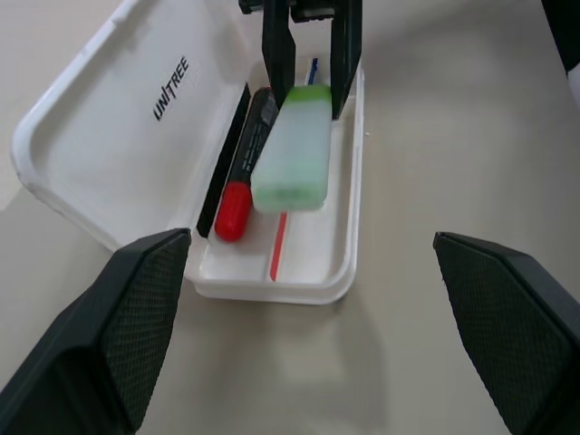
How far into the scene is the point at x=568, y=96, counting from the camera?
19.9 centimeters
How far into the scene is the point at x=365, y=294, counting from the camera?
15.8 centimeters
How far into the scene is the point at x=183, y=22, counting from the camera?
17.7 centimeters
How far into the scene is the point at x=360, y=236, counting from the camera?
17.4 centimeters
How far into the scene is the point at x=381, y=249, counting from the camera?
16.7 centimeters
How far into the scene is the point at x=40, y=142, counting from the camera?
10.9 centimeters
